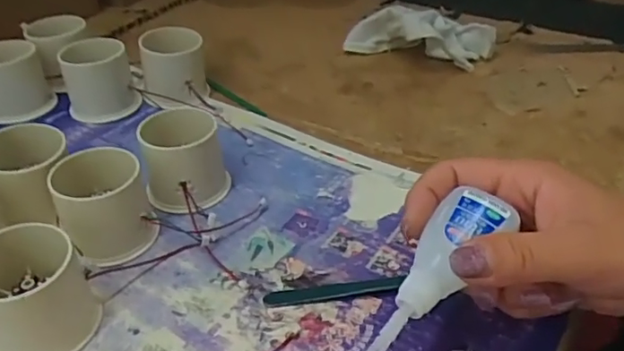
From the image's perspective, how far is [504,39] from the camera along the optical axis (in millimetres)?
577

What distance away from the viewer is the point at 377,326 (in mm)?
294

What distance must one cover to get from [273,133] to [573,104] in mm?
249

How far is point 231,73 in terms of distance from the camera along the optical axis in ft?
1.701

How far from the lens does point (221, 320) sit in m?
0.298

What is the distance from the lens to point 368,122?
1.486 feet

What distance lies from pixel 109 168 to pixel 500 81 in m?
0.343

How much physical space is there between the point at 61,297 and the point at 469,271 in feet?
0.691

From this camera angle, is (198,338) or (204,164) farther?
(204,164)

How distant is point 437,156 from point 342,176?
74mm

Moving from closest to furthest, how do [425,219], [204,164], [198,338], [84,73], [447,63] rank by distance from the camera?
[425,219], [198,338], [204,164], [84,73], [447,63]

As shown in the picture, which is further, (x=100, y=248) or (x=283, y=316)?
(x=100, y=248)

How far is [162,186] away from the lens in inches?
14.33

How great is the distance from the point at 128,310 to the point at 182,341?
0.039 metres

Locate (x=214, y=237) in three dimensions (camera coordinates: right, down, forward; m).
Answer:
(-0.060, 0.038, 0.347)

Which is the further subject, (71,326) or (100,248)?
(100,248)

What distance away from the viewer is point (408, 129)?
1.448ft

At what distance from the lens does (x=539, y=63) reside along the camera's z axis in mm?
532

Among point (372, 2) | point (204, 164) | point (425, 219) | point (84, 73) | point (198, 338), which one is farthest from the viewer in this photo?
point (372, 2)

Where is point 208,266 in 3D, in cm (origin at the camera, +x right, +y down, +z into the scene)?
(-6.1, 5.3, 33.1)

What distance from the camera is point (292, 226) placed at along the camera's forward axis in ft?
1.172

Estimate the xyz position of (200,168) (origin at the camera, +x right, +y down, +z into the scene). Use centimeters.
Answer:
(-7.2, -0.4, 36.1)

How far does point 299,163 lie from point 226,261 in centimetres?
10.6
